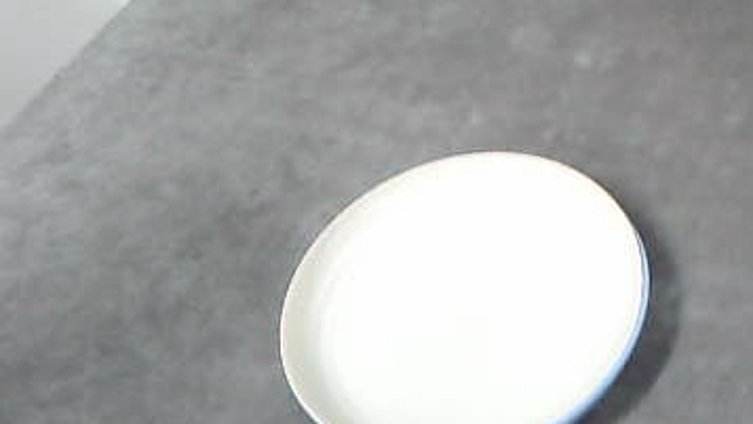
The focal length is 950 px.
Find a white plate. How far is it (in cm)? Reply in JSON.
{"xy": [462, 311], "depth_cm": 53.3}
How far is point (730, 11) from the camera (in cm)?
62.2
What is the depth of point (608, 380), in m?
0.462
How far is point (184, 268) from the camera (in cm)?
65.3
